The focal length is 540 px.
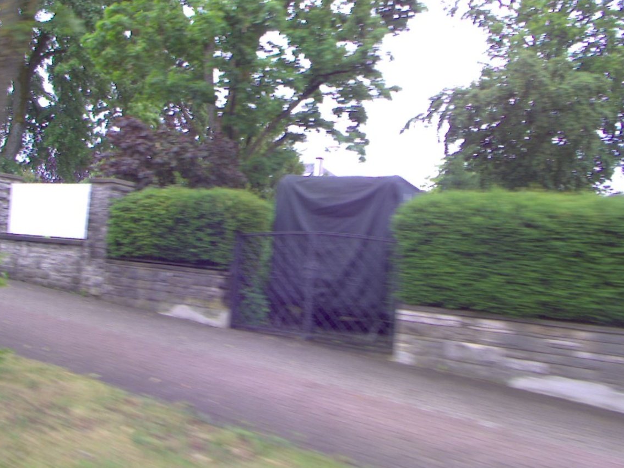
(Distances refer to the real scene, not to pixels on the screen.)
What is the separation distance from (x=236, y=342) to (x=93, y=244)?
163 inches

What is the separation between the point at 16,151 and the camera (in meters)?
23.0

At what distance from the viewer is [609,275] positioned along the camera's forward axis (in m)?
5.89

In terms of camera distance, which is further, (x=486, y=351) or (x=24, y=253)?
(x=24, y=253)

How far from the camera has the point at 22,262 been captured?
11.0 meters

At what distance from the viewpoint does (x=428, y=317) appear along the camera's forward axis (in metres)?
6.96

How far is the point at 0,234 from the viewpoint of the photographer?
11618 mm

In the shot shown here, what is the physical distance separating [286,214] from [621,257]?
16.6ft

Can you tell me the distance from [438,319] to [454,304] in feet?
0.91

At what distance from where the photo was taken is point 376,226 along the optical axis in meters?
8.38

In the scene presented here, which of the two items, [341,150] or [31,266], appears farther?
[341,150]

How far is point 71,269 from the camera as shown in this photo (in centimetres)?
1033

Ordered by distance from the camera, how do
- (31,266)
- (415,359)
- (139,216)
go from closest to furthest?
(415,359), (139,216), (31,266)

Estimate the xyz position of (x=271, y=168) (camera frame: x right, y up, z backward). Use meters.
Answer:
(-1.10, 1.66, -14.55)

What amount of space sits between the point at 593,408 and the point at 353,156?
9.03 meters

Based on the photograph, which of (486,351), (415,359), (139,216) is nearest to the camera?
(486,351)

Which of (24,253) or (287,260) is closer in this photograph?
(287,260)

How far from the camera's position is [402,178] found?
8.59 meters

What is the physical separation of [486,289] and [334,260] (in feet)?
9.22

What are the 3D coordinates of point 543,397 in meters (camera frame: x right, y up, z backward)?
(2.61, -1.78, -6.11)

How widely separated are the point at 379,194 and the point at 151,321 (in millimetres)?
4096

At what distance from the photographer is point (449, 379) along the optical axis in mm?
6519

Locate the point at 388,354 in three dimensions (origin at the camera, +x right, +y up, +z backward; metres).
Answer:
(1.03, -1.58, -7.36)
